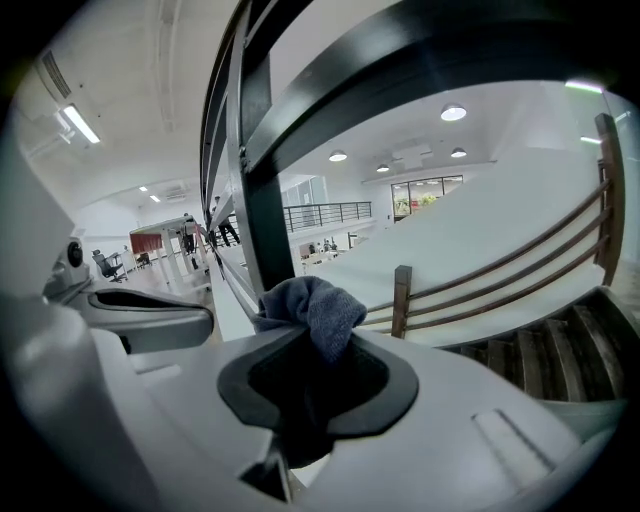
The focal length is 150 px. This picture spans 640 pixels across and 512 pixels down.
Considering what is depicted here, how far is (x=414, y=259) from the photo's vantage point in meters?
1.388

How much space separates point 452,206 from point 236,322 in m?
1.754

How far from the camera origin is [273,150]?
90mm

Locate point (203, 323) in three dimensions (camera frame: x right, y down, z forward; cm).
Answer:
(-8.1, 4.9, 8.0)

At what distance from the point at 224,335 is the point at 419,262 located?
5.430 feet

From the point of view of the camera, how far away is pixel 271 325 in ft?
0.347

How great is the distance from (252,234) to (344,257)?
6.597ft

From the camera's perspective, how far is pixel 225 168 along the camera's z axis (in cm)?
341.5

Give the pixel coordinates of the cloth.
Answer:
(312,304)

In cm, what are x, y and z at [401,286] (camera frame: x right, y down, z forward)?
(81.0, 36.4, 143.7)

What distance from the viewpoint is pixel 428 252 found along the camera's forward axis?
1.265 metres

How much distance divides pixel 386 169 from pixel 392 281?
5.562 meters

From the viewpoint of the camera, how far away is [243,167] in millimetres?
121

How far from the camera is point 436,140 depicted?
4.004m

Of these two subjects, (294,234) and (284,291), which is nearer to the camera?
(284,291)

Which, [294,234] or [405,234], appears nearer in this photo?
[405,234]

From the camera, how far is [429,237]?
1234mm

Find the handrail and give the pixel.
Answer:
(430,61)

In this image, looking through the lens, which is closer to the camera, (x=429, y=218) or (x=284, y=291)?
(x=284, y=291)
